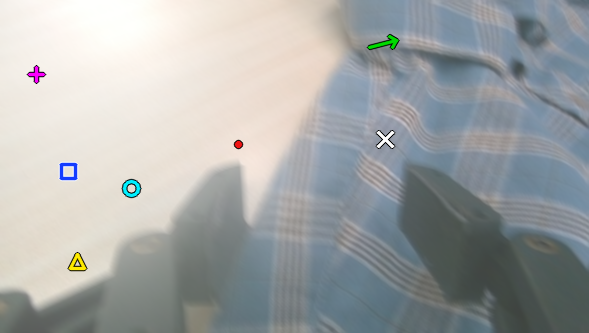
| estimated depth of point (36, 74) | 11.6 cm |
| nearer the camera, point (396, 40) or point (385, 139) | point (385, 139) |
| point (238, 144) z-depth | 12.5 cm |
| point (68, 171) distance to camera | 10.3 cm |
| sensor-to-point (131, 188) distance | 10.6 cm |
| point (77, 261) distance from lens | 9.1 cm |
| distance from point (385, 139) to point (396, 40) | 6.4 cm |
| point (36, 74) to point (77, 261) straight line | 7.8 cm |
